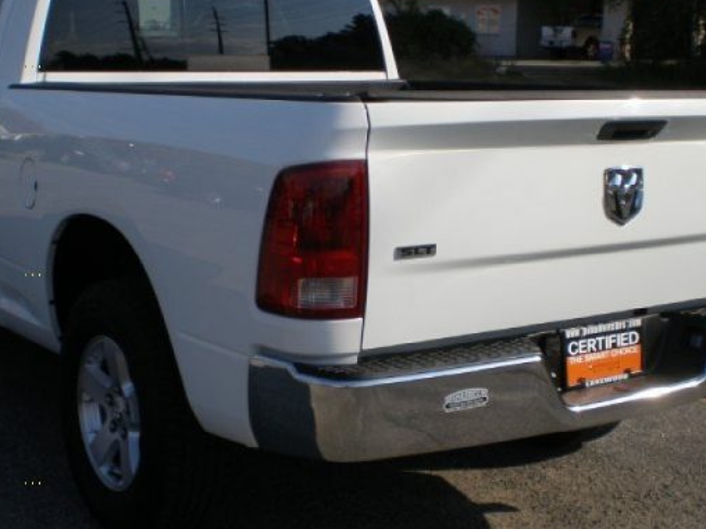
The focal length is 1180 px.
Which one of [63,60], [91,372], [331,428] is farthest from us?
[63,60]

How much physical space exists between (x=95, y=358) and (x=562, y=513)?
1771 millimetres

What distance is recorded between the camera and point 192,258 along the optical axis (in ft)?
11.2

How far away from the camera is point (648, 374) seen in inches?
153

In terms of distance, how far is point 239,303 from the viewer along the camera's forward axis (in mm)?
3247

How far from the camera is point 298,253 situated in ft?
10.3

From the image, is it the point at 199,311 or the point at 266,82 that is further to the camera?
the point at 266,82

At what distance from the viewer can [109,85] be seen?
438cm

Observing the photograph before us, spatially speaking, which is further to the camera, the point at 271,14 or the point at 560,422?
the point at 271,14

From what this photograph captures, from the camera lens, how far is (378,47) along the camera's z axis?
19.3 feet

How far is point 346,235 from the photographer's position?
313cm

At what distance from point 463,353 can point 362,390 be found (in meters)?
0.40

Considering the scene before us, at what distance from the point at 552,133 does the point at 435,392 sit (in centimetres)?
84

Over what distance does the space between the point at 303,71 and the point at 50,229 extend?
6.00ft

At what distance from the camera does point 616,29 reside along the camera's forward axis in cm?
5461

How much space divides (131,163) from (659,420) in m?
2.87

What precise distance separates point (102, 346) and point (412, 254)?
1261 mm

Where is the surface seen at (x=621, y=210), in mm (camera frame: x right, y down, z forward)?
(827, -168, 3662)

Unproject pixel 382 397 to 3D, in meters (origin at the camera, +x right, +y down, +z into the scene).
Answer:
(0.08, 0.35, 3.16)

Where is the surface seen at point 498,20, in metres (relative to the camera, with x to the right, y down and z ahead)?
(7.02, -11.82, 56.76)

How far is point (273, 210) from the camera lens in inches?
123

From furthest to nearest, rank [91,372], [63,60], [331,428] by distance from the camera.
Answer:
1. [63,60]
2. [91,372]
3. [331,428]

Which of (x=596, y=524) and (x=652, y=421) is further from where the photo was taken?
(x=652, y=421)
